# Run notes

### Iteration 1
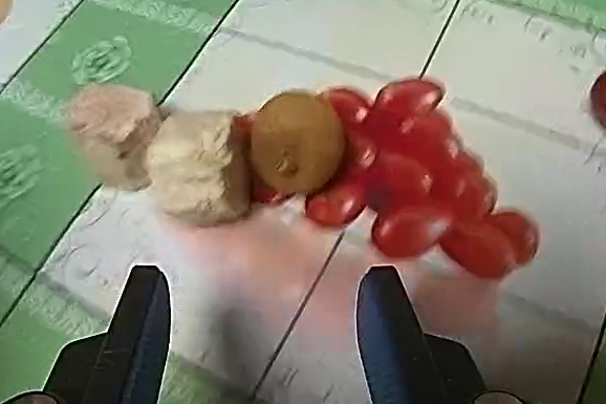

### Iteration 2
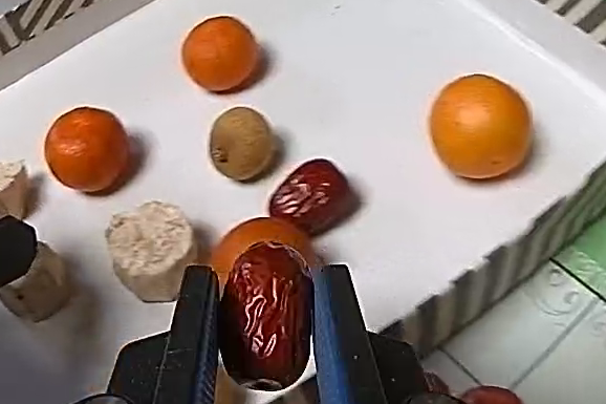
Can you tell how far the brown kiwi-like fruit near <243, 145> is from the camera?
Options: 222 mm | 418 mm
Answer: 222 mm
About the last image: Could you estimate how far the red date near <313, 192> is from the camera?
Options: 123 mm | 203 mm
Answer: 203 mm
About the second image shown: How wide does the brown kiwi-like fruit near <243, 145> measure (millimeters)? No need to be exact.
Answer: 24 mm
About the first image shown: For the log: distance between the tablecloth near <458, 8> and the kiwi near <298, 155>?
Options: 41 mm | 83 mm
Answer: 83 mm
